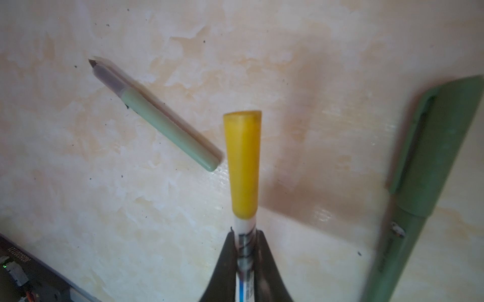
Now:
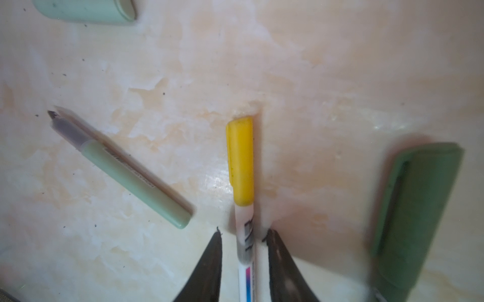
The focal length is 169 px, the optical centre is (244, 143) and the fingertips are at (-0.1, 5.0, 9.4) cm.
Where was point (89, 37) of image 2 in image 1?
out of view
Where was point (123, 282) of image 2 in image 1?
[144, 232]
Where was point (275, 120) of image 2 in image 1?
[310, 64]
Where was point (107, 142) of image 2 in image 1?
[143, 91]
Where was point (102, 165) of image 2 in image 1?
[140, 110]
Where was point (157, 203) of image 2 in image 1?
[190, 147]
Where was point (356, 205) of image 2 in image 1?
[380, 146]
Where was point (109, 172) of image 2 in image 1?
[146, 117]
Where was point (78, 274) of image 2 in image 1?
[98, 227]
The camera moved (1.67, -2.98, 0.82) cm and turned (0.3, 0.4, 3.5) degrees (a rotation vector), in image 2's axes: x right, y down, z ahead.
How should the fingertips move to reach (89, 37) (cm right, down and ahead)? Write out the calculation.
In image 1: out of view, so can't triangulate
Depth by eye ~ 10.0 cm
Right of the camera ~ -9.2 cm
Down from the camera ~ -5.9 cm
Offset = (right, down, depth) - fingertips = (-9.2, -5.9, 10.0) - (-0.1, 5.0, 9.4) = (-9.1, -10.9, 0.6) cm
Between the fingers? no
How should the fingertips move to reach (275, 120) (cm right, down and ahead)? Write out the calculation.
In image 1: (310, 64)
Lens distortion: small, but non-square pixels can throw off triangulation
Depth by eye ~ 8.1 cm
Right of the camera = (x - centre x) * depth / focal length = (275 - 244) * 8.1 / 169 = 1.5 cm
Down from the camera = (y - centre y) * depth / focal length = (120 - 143) * 8.1 / 169 = -1.1 cm
Offset = (right, down, depth) - fingertips = (1.5, -1.1, 8.1) - (-0.1, 5.0, 9.4) = (1.6, -6.1, -1.3) cm
Between the fingers? no
